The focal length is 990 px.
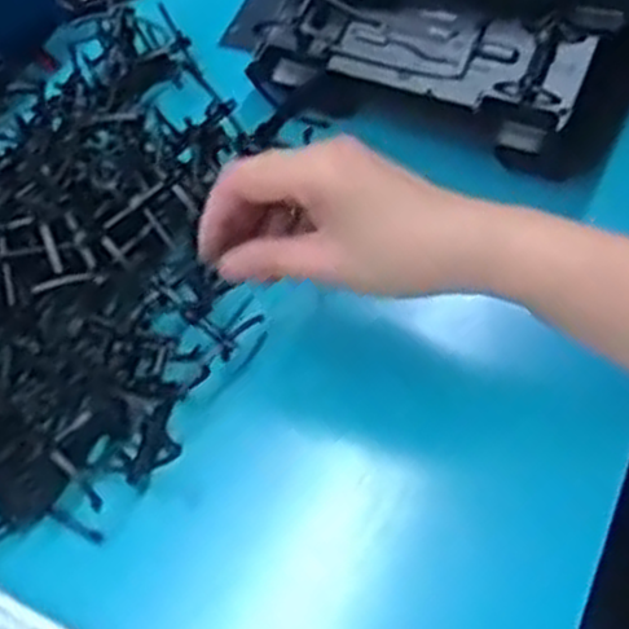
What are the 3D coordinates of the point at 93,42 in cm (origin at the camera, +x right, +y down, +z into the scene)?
(-12.4, -15.5, 56.5)

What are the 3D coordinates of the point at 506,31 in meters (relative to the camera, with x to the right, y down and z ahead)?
(0.097, -0.142, 0.481)

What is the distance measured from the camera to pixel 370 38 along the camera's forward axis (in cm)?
50.3

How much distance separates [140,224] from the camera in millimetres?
463

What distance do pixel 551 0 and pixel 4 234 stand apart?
0.903 feet

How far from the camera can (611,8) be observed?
0.462 metres

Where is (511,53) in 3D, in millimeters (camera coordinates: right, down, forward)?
(98, -129, 475)

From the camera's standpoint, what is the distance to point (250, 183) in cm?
39.3

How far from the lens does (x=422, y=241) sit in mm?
384

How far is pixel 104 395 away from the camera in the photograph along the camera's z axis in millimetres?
444

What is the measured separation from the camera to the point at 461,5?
20.30 inches

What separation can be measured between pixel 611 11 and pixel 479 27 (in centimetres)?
6.7

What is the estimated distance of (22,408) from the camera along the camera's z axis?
454mm

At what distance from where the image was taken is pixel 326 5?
0.506m

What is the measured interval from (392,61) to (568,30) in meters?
0.090
